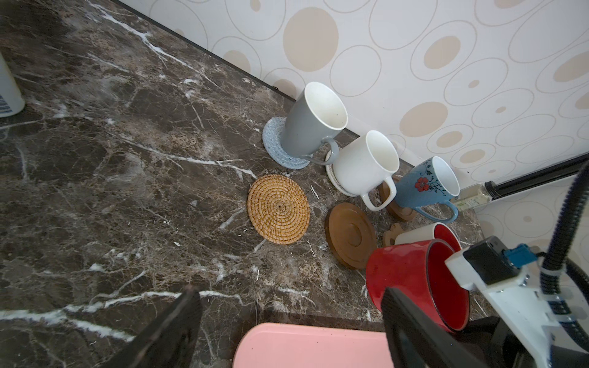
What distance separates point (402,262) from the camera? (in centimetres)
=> about 23.6 centimetres
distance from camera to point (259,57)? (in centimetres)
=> about 42.3 centimetres
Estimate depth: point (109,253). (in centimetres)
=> about 20.7 centimetres
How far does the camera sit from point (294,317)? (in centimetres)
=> about 26.7 centimetres
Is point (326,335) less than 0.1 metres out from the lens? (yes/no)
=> no
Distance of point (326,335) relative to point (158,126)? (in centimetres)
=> about 34.8 centimetres
